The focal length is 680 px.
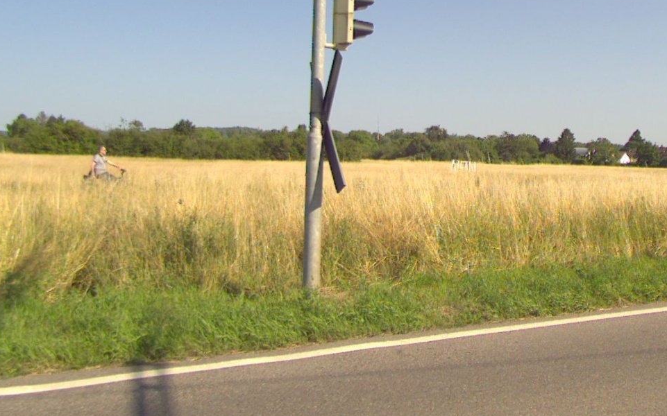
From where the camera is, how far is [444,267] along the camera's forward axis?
7.62 m

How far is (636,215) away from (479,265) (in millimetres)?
4694

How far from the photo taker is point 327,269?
24.9 feet

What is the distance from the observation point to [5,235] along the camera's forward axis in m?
6.88

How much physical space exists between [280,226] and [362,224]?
3.13ft

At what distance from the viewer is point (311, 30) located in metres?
6.24

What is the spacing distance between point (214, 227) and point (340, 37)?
8.54ft

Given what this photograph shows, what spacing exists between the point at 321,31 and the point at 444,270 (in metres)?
2.96

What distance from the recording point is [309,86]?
6.32m

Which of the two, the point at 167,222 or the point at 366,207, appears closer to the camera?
the point at 167,222

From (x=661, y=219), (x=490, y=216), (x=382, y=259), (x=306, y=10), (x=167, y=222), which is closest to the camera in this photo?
(x=306, y=10)

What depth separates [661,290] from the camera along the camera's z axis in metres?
6.92

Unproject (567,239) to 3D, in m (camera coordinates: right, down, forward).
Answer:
(3.02, 0.40, 8.58)

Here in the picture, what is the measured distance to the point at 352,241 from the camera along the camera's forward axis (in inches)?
310

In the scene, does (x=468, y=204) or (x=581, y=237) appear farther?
(x=581, y=237)

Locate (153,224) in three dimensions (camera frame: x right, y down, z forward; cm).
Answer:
(-183, 16, 731)

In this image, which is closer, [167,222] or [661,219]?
[167,222]

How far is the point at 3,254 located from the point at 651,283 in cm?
642

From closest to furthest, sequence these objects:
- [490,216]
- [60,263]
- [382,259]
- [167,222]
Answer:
[60,263] < [382,259] < [167,222] < [490,216]

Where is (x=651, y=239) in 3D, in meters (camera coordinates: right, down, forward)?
(4.81, 0.47, 9.96)

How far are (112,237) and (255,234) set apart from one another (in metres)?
1.47

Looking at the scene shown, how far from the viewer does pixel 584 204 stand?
10.0 m

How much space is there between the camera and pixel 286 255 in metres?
7.64
